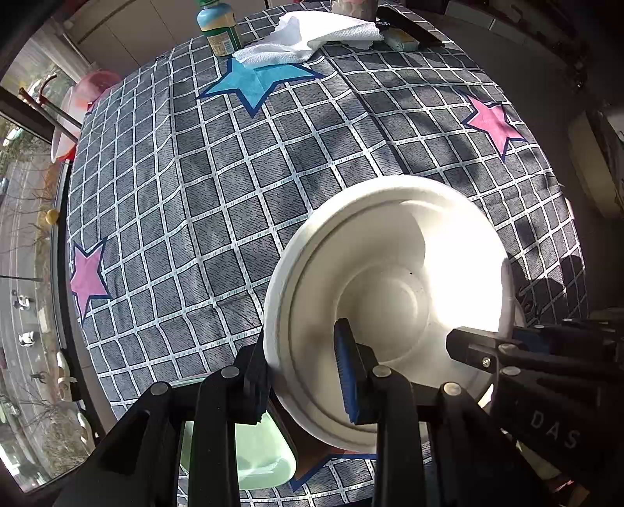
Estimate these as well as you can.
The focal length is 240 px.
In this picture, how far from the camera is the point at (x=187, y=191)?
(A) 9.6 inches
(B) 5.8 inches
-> (A)
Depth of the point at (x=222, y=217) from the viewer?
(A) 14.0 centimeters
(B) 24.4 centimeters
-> (B)
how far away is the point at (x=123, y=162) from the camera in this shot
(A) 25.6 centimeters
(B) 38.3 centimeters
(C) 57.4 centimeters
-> (A)
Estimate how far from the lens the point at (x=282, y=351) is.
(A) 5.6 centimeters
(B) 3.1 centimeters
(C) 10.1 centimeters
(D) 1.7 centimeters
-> (C)
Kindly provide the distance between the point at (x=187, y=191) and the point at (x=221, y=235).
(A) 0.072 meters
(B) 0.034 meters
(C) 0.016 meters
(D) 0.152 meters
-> (A)
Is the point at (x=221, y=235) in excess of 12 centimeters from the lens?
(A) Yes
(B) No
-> (A)
